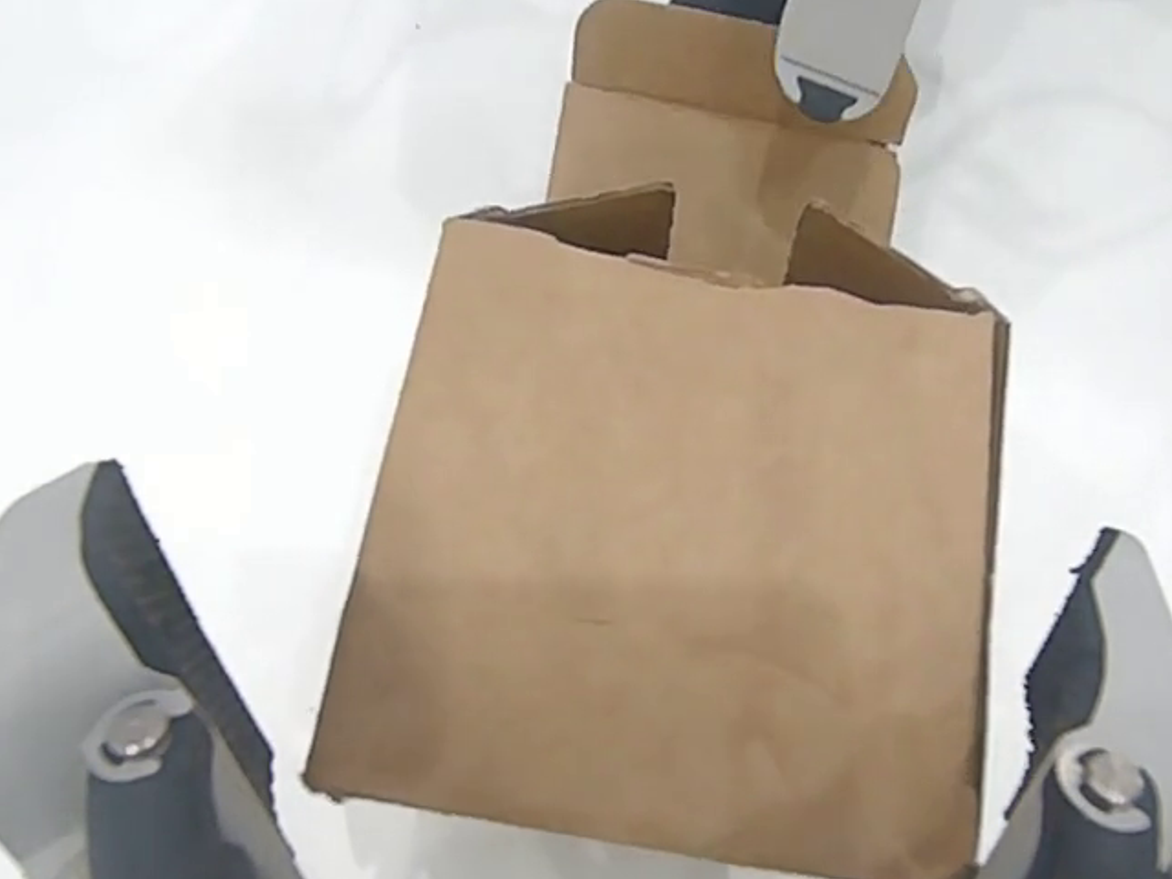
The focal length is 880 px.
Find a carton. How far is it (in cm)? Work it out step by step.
Pixel: (682, 533)
Edge pixels: (405, 385), (995, 485)
Size in pixels = √((995 - 405)² + (485 - 385)²) = 598 px
Physical size ≈ 8.1 cm
Distance from the camera = focal length · physical size / size in pixels = 880 · 8.1 / 598 = 11.9 cm
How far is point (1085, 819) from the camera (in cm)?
7.9
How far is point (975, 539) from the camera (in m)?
0.116
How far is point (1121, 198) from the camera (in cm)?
23.2
